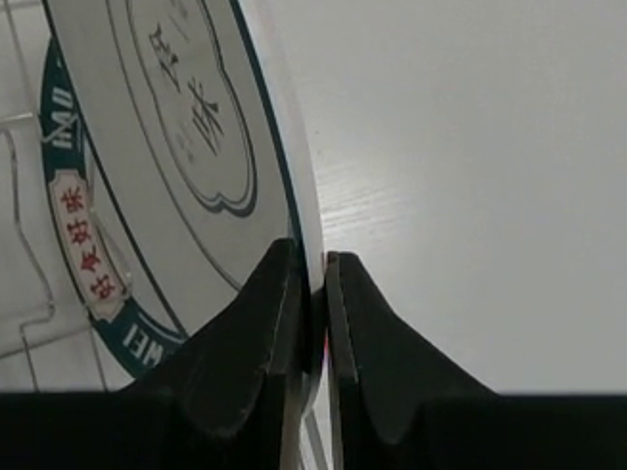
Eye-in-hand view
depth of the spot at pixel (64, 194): 37.4 cm.
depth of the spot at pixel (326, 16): 44.7 cm.
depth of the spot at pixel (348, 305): 11.3 cm.
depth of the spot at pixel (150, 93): 19.9 cm.
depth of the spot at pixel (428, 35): 46.9 cm.
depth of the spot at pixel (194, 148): 18.8 cm.
